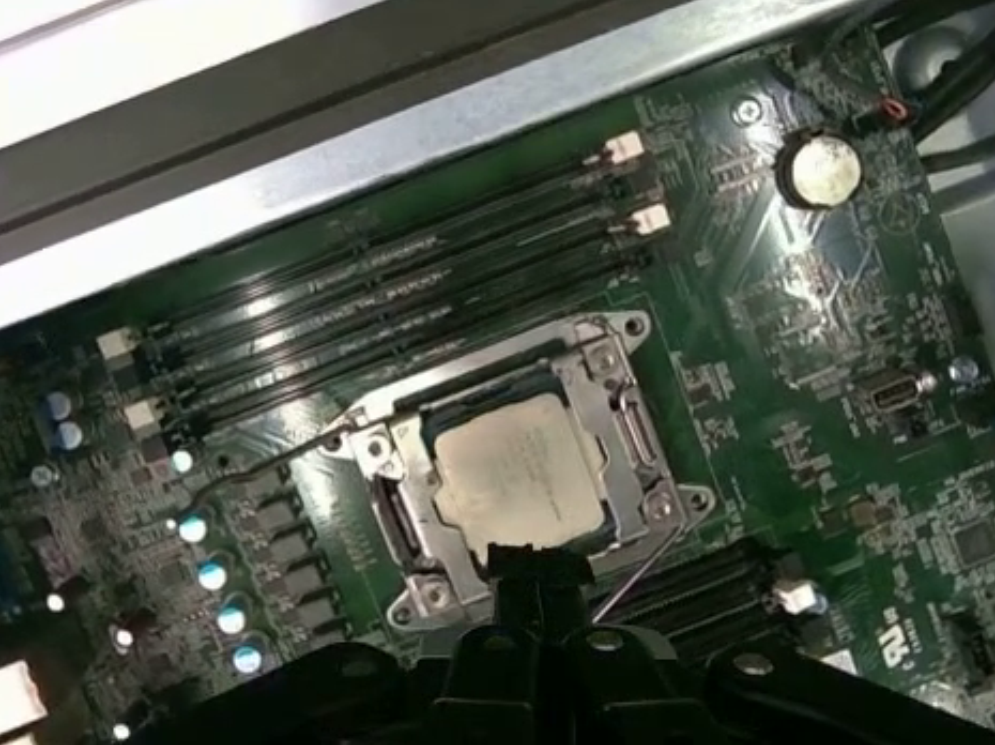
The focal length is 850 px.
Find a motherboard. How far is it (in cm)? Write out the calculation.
Location: (662, 335)
Edge pixels: (41, 702), (989, 378)
Span in the image = √((989 − 41)² + (702 − 378)²) = 1002 px
True span ≈ 28.6 cm
Depth = focal length × true span / span in the image = 850 × 28.6 / 1002 = 24.3 cm
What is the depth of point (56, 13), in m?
0.265
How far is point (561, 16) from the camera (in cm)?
9.6
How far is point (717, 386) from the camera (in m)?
0.252
